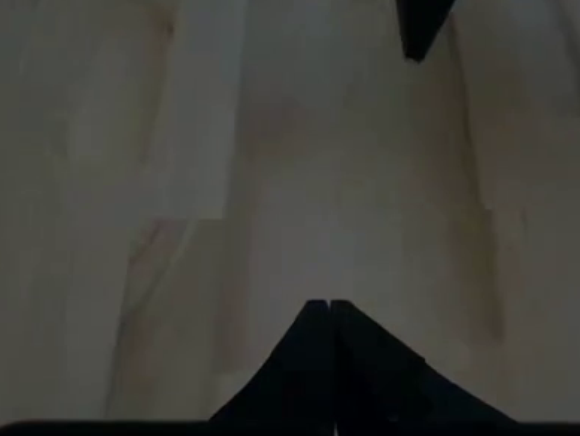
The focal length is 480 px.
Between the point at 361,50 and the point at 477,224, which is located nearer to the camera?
the point at 477,224

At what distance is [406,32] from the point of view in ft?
0.73

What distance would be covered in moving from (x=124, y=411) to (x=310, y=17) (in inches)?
10.23

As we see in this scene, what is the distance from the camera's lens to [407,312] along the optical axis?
234 millimetres

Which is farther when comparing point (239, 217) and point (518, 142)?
point (518, 142)

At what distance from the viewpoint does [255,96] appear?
29.3cm

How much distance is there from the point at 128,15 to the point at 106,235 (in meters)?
0.16

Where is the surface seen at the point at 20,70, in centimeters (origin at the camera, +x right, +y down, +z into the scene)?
(-16.6, -9.0, 29.8)

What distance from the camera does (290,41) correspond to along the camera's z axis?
1.029ft

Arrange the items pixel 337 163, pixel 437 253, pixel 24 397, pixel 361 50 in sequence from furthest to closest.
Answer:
pixel 361 50
pixel 337 163
pixel 437 253
pixel 24 397

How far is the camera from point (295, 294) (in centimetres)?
23.7

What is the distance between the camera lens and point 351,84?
0.30m

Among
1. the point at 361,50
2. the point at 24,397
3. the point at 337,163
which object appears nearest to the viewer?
the point at 24,397

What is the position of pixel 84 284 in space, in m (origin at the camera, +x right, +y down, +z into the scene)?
(-0.101, 0.033, 0.236)

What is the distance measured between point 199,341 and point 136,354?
0.096 feet

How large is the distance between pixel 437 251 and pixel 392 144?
68mm

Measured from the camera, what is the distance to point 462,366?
0.22 meters

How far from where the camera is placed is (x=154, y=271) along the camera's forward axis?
0.24 m

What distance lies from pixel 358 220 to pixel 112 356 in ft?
0.45

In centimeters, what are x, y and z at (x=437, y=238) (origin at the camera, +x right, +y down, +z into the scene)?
(7.7, 1.1, 25.3)

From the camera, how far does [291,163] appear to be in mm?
271

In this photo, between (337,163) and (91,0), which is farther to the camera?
(91,0)

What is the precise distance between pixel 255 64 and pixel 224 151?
0.218 ft
